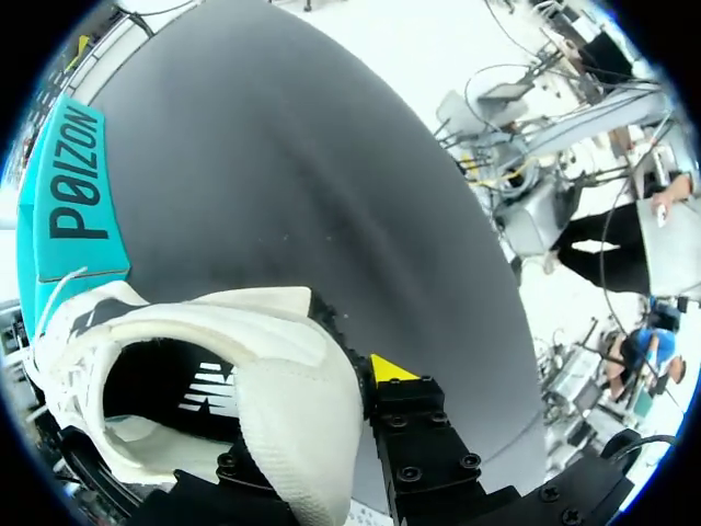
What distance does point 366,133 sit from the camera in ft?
0.694

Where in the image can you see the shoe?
(208,363)

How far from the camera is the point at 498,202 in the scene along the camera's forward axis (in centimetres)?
85.9

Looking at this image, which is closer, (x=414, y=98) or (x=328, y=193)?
(x=328, y=193)

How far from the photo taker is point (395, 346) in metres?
0.226

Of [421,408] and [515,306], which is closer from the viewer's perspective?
[421,408]

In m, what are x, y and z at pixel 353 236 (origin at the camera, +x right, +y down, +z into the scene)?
(0.002, -0.031, 0.217)

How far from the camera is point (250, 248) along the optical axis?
0.211 metres

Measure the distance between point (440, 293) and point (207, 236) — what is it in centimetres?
25.0

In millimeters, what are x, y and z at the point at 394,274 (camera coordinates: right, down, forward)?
(43, 5, 222)

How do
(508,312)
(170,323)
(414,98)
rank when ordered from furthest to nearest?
(414,98)
(508,312)
(170,323)

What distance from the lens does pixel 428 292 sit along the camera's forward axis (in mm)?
225

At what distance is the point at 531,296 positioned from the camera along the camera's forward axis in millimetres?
1054

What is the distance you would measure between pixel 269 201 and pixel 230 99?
0.157m

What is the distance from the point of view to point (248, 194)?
0.681 feet

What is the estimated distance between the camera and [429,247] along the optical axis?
222 mm

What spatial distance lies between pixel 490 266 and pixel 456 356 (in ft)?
0.359

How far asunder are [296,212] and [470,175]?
0.918 m
